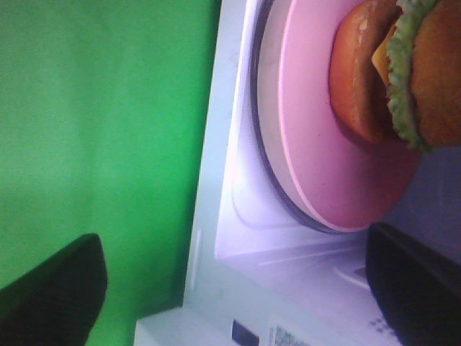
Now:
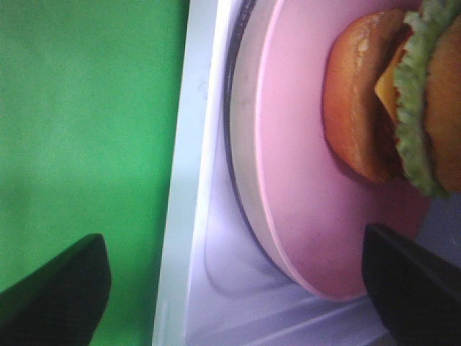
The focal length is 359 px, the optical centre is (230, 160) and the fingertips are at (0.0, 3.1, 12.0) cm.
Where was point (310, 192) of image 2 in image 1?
[317, 149]
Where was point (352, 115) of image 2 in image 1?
[353, 82]
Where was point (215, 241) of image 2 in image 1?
[241, 182]
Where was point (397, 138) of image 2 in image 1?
[388, 98]
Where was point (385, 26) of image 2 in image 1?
[382, 9]
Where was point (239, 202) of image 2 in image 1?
[262, 150]
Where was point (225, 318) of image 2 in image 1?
[247, 244]
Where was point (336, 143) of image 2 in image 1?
[339, 107]
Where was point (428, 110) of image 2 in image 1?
[414, 75]
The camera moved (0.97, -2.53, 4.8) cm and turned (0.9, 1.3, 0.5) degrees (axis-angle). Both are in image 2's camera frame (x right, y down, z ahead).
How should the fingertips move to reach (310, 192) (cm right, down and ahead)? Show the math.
In image 1: (317, 149)
Lens distortion: small
Corrected for the turn = (317, 149) rotated by (-0.9, -1.3, -0.5) degrees = (308, 154)
Parallax in y = 154 - 192 = -38 px
Pixels from centre = 154 - 160 = -6 px
Depth = (focal length × move down - pixels from centre × move ahead) / parallax = (359 × (-2.53) - (-6) × 4.8) / (-38) = (-908.27 - (-28.8)) / (-38) = -879.47 / (-38) = 23.1 cm
Right of the camera = (x - centre x) × depth / focal length = (310 - 230) × 23.1 / 359 = 5.1 cm
Down from the camera = (y - centre y) × depth / focal length = (192 - 160) × 23.1 / 359 = 2.1 cm
Offset = (right, down, depth) - fingertips = (5.1, 2.1, 23.1) - (0.0, 3.1, 12.0) = (5.1, -1.0, 11.1) cm
Would the fingertips close on that exact spot? no
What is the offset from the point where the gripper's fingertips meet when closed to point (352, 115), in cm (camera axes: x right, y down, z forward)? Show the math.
In image 1: (353, 82)
Lens distortion: small
Corrected for the turn = (353, 82) rotated by (-0.9, -1.3, -0.5) degrees = (343, 87)
Parallax in y = 87 - 115 = -28 px
Pixels from centre = 87 - 160 = -73 px
Depth = (focal length × move down - pixels from centre × move ahead) / parallax = (359 × (-2.53) - (-73) × 4.8) / (-28) = (-908.27 - (-350.4)) / (-28) = -557.87 / (-28) = 19.9 cm
Right of the camera = (x - centre x) × depth / focal length = (352 - 230) × 19.9 / 359 = 6.8 cm
Down from the camera = (y - centre y) × depth / focal length = (115 - 160) × 19.9 / 359 = -2.5 cm
Offset = (right, down, depth) - fingertips = (6.8, -2.5, 19.9) - (0.0, 3.1, 12.0) = (6.8, -5.6, 7.9) cm
Would the fingertips close on that exact spot? no
